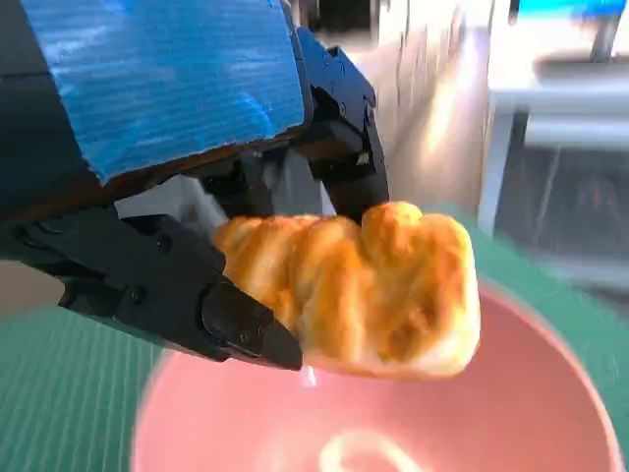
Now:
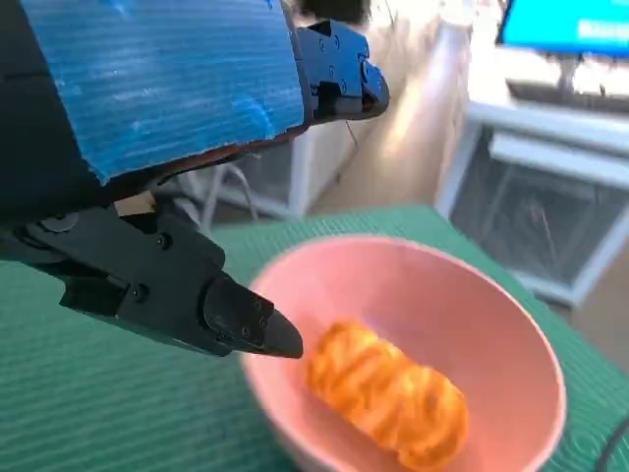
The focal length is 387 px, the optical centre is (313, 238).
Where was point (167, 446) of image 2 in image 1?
out of view
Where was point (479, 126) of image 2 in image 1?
[512, 115]
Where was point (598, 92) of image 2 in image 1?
out of view
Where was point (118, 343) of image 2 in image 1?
[80, 414]
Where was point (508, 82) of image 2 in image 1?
[534, 61]
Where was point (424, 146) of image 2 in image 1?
[461, 149]
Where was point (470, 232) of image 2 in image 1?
[522, 232]
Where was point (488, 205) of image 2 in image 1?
[538, 198]
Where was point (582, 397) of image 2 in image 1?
out of view
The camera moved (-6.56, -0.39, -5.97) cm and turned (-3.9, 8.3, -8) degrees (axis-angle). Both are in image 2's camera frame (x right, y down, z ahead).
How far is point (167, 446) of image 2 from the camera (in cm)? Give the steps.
In image 1: out of view, so can't triangulate
Depth by eye ≈ 26.3 cm
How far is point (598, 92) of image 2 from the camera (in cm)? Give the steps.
In image 1: out of view, so can't triangulate
Depth by eye ≈ 97.8 cm
